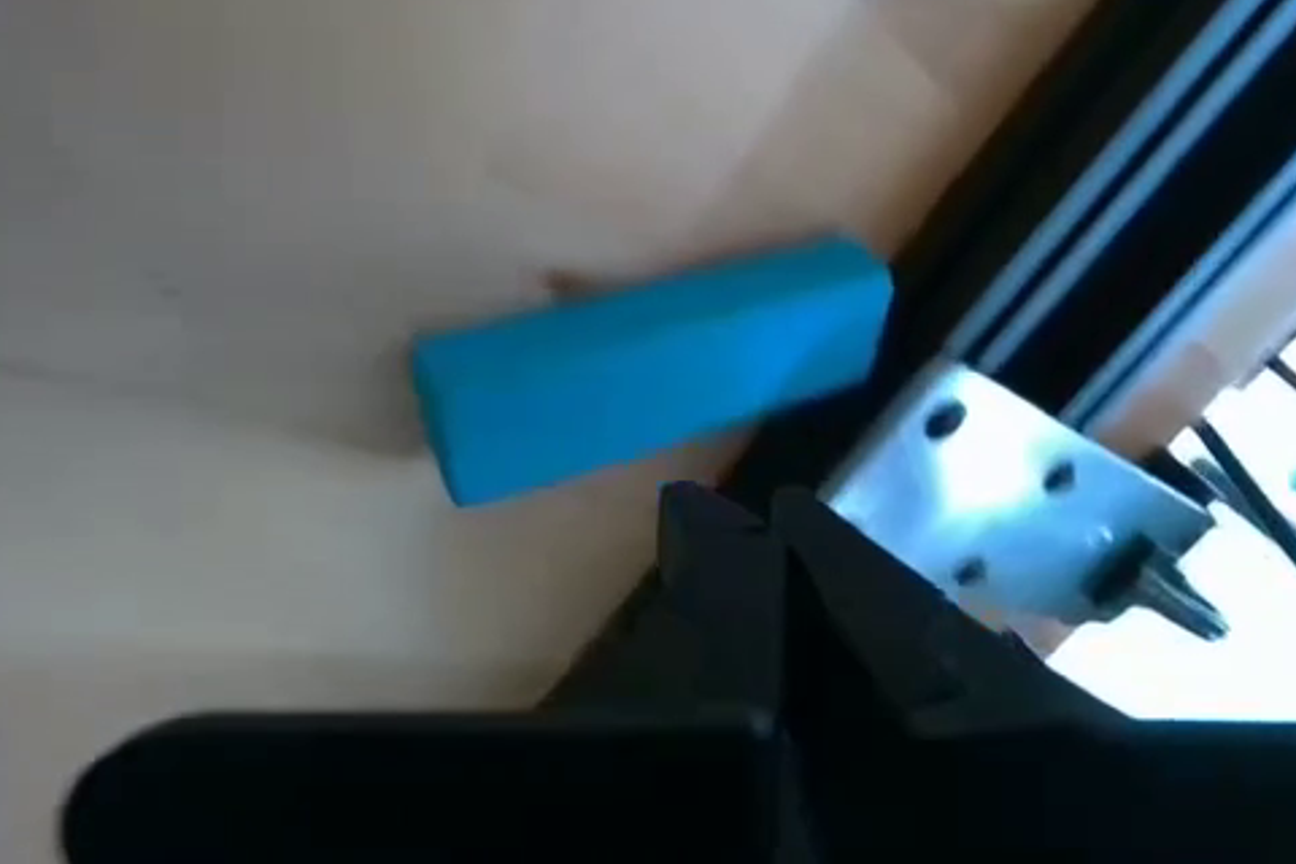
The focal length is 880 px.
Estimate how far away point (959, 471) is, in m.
0.17
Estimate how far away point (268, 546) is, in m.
0.14
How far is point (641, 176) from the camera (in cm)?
12.6
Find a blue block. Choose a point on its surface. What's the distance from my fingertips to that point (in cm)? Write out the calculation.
Where the fingertips would meet: at (783, 536), depth: about 10.9 cm
Blue block: at (571, 387), depth: about 12.7 cm
Forward = object depth - fingertip depth = 12.7 - 10.9 = 1.8 cm
Right of the fingertips: about -2.9 cm
Down from the fingertips: about -1.8 cm
Straight-line distance = sqrt(forward^2 + right^2 + down^2) = sqrt(1.8^2 + (-2.9)^2 + (-1.8)^2) = 3.9 cm
